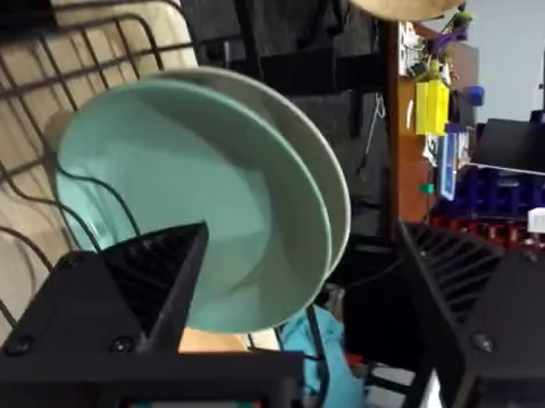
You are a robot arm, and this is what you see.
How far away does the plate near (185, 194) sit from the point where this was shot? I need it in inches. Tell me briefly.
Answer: 10.9 inches.
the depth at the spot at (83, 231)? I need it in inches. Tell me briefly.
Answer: It's about 11.1 inches away.
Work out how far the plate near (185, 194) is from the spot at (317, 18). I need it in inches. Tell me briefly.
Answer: They're about 89.9 inches apart.
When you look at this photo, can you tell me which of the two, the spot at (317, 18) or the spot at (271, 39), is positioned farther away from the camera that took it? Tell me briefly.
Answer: The spot at (317, 18), it's more distant.
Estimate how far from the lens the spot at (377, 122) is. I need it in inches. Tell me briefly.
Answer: The camera is 132.1 inches from the spot at (377, 122).
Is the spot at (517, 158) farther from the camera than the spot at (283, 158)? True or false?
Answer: True
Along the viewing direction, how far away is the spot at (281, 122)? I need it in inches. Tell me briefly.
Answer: Estimated at 9.3 inches.
